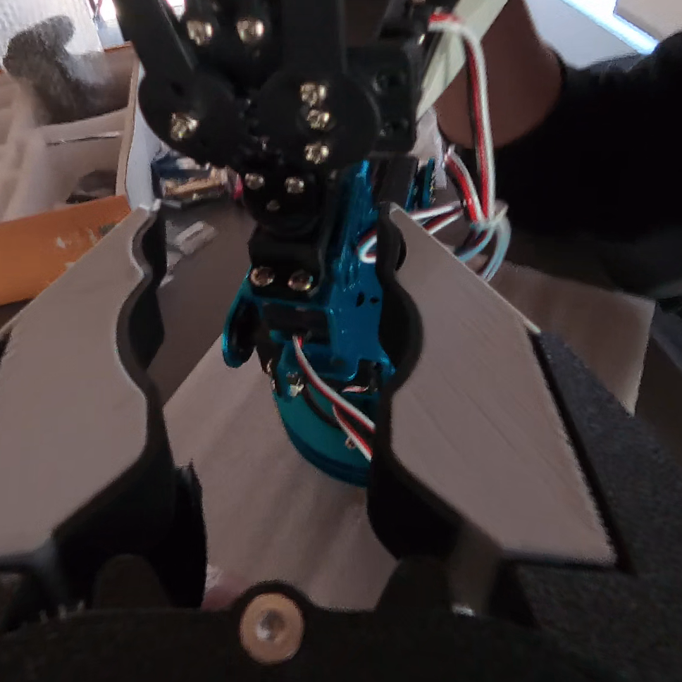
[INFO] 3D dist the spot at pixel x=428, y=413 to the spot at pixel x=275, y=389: 11.4 cm.
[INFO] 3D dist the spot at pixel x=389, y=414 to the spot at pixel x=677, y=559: 3.4 cm.
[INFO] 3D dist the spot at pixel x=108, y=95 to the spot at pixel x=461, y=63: 59.1 cm.
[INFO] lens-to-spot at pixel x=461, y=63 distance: 15.1 cm.
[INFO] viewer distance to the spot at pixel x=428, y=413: 8.2 cm.
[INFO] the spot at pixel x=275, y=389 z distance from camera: 19.0 cm.
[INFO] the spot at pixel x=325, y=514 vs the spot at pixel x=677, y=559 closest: The spot at pixel x=677, y=559.
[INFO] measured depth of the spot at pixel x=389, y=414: 8.2 cm.
